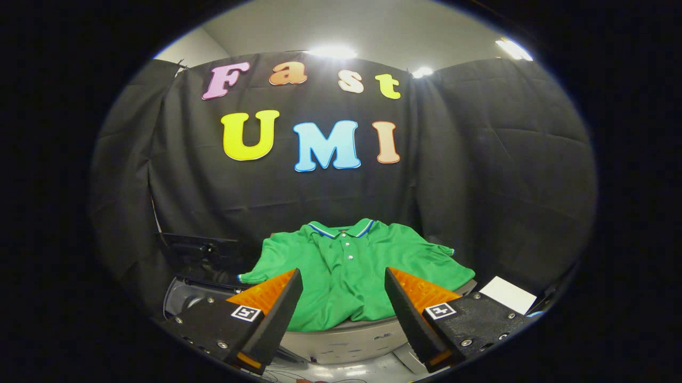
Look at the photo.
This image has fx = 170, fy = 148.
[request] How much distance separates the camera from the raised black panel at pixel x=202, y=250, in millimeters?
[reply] 345 mm
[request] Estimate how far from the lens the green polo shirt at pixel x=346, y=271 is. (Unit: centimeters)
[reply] 27.2 cm
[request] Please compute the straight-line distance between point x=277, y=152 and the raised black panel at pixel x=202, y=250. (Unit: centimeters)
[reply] 66.7 cm
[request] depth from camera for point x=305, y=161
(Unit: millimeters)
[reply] 893 mm
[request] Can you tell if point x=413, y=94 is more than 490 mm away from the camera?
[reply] Yes
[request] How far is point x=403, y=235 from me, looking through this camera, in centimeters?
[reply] 38.8 cm
